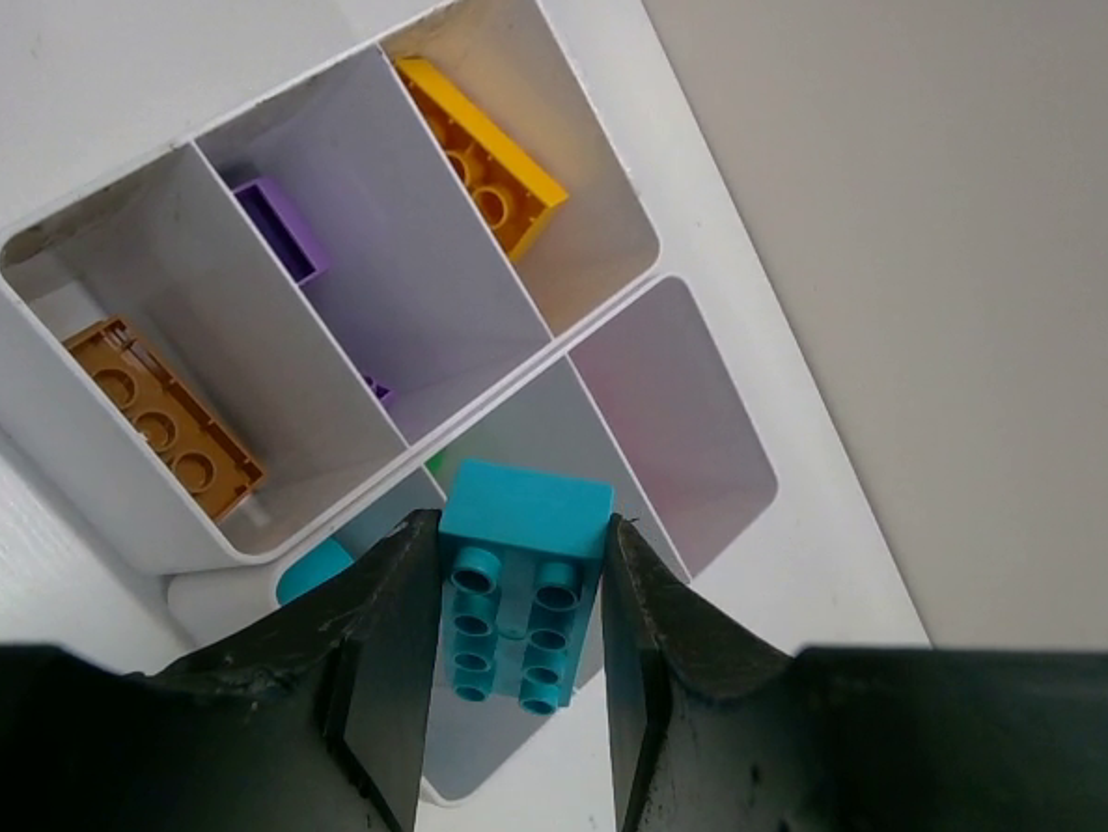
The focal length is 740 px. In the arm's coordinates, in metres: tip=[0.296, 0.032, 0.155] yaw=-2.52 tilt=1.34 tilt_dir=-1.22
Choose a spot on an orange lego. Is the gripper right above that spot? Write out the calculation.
Orange lego: at (165, 416)
Going straight down, the gripper lands at: (520, 536)
Error right in the picture: about -0.031 m
Error up in the picture: about 0.047 m
Picture right, in the arm's axes = (cos(yaw), sin(yaw)) = (cos(-2.52), sin(-2.52)) = (-0.813, -0.582)
Picture up, in the arm's axes = (-sin(yaw), cos(yaw)) = (0.582, -0.813)
Move = error right * picture right + error up * picture up = -0.031 * (-0.813, -0.582) + 0.047 * (0.582, -0.813) = (0.053, -0.020) m
Target = tip + move = (0.296, 0.032) + (0.053, -0.020) = (0.349, 0.012) m
Distance to move = sqrt(0.053^2 + (-0.020)^2) = 0.057 m
Lined up (within 0.02 m)? 0.057 >= 0.02, so no
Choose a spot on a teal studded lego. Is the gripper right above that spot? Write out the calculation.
Teal studded lego: at (515, 605)
Going straight down, the gripper lands at: (520, 536)
Error right in the picture: about 0.001 m
Error up in the picture: about -0.014 m
Picture right, in the arm's axes = (cos(yaw), sin(yaw)) = (cos(-2.52), sin(-2.52)) = (-0.813, -0.582)
Picture up, in the arm's axes = (-sin(yaw), cos(yaw)) = (0.582, -0.813)
Move = error right * picture right + error up * picture up = 0.001 * (-0.813, -0.582) + (-0.014) * (0.582, -0.813) = (-0.009, 0.011) m
Target = tip + move = (0.296, 0.032) + (-0.009, 0.011) = (0.287, 0.043) m
Distance to move = sqrt((-0.009)^2 + 0.011^2) = 0.014 m
Lined up (within 0.02 m)? 0.014 < 0.02, so yes
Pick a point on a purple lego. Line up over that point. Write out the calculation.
Purple lego: at (280, 222)
Going straight down, the gripper lands at: (520, 536)
Error right in the picture: about -0.024 m
Error up in the picture: about 0.101 m
Picture right, in the arm's axes = (cos(yaw), sin(yaw)) = (cos(-2.52), sin(-2.52)) = (-0.813, -0.582)
Picture up, in the arm's axes = (-sin(yaw), cos(yaw)) = (0.582, -0.813)
Move = error right * picture right + error up * picture up = -0.024 * (-0.813, -0.582) + 0.101 * (0.582, -0.813) = (0.078, -0.068) m
Target = tip + move = (0.296, 0.032) + (0.078, -0.068) = (0.374, -0.036) m
Distance to move = sqrt(0.078^2 + (-0.068)^2) = 0.103 m
Already lined up (within 0.02 m)? 0.103 >= 0.02, so no
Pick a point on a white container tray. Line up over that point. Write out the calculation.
White container tray: at (66, 420)
Going straight down, the gripper lands at: (520, 536)
Error right in the picture: about -0.060 m
Error up in the picture: about 0.033 m
Picture right, in the arm's axes = (cos(yaw), sin(yaw)) = (cos(-2.52), sin(-2.52)) = (-0.813, -0.582)
Picture up, in the arm's axes = (-sin(yaw), cos(yaw)) = (0.582, -0.813)
Move = error right * picture right + error up * picture up = -0.060 * (-0.813, -0.582) + 0.033 * (0.582, -0.813) = (0.068, 0.008) m
Target = tip + move = (0.296, 0.032) + (0.068, 0.008) = (0.364, 0.040) m
Distance to move = sqrt(0.068^2 + 0.008^2) = 0.068 m
Already lined up (within 0.02 m)? 0.068 >= 0.02, so no
